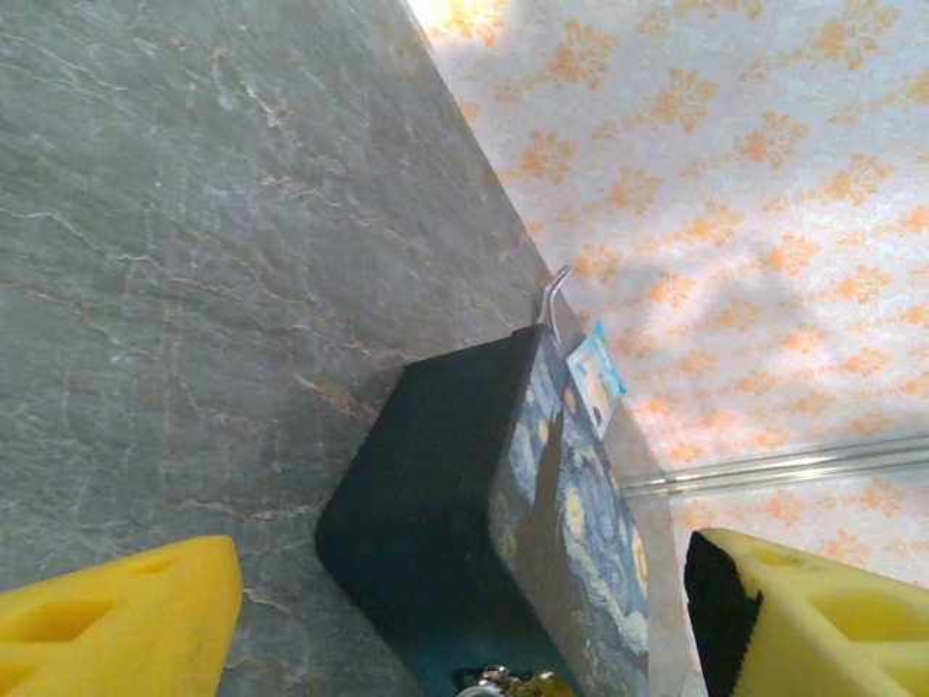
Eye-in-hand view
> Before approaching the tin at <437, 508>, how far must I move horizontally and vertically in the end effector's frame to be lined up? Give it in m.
left: 0.01 metres; down: 0.05 metres
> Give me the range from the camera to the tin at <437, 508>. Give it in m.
0.18 metres
